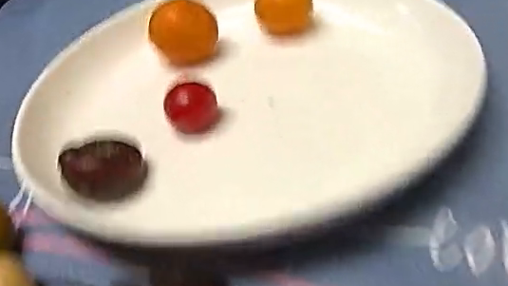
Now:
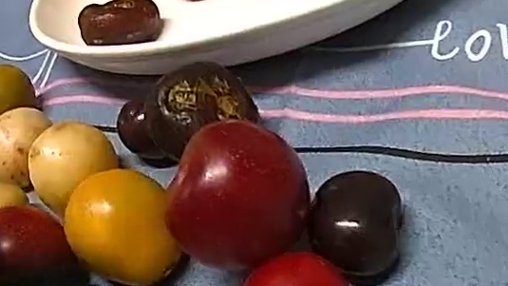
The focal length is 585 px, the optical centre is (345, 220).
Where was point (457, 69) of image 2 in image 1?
[456, 284]
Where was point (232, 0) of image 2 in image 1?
[225, 144]
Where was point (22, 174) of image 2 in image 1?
out of view
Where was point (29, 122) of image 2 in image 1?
[9, 278]
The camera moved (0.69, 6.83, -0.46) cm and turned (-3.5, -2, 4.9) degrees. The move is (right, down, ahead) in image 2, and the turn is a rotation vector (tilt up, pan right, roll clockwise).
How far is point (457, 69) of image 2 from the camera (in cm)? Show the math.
Match in image 1: (456, 284)
Lens distortion: small
Corrected for the turn = (456, 284) rotated by (3.5, 2, -4.9) degrees = (480, 238)
Shift in y = 238 - 69 = 169 px
Pixels from centre = 238 - 220 = 18 px
Depth = (focal length * move down - pixels from centre * move ahead) / shift = (585 * 6.83 - 18 * (-0.46)) / 169 = (3995.55 - (-8.28)) / 169 = 4003.83 / 169 = 23.7 cm
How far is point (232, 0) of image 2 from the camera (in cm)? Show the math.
Match in image 1: (225, 144)
Lens distortion: too large to triangulate
Depth ≈ 30.0 cm
